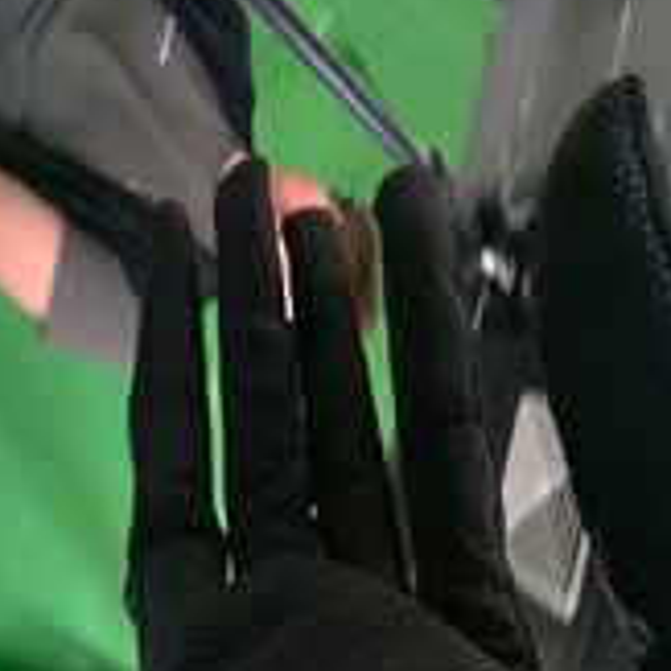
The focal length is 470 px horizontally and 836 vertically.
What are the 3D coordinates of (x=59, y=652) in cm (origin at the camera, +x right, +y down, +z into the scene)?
(-75.9, 49.1, 123.3)

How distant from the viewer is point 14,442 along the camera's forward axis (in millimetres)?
1172

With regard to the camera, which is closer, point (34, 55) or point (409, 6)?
point (34, 55)

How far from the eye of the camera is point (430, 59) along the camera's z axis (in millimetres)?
1606

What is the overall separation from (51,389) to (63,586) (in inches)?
12.19

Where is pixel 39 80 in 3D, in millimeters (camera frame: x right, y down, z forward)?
(-447, -216, 687)

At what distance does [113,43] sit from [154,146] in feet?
0.346

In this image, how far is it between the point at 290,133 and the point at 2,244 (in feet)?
2.949

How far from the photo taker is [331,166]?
4.954 ft

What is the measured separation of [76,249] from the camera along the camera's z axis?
2.321 ft

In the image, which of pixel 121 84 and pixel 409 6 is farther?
pixel 409 6

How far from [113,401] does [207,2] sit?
0.752m

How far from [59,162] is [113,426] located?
0.664 meters

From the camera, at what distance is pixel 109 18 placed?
73.1 centimetres

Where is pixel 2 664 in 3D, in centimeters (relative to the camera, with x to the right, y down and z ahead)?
(-87.9, 48.8, 117.3)

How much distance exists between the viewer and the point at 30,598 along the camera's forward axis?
47.40 inches

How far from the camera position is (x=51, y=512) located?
1.213m

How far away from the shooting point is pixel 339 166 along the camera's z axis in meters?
1.524

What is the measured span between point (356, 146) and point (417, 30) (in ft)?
0.999

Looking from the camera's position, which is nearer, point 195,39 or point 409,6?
point 195,39

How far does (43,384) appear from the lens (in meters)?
1.196
